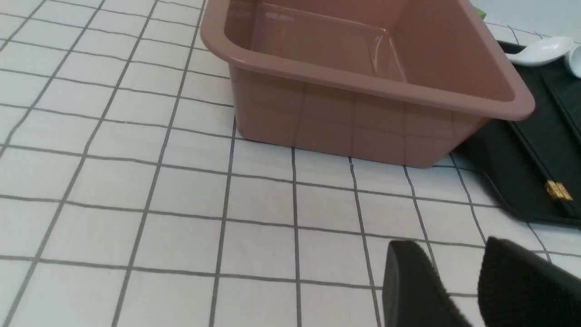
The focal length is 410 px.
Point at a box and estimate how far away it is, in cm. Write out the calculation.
Location: (363, 122)
Opposite edges: (231, 84), (524, 84)
Apparent span = 524 - 231 = 293 px
Actual span ~ 20.8 cm
Depth = focal length * actual span / apparent span = 410 * 20.8 / 293 = 29.1 cm
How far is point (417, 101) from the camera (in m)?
0.255
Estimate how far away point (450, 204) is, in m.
0.326
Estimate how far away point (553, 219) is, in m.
0.323
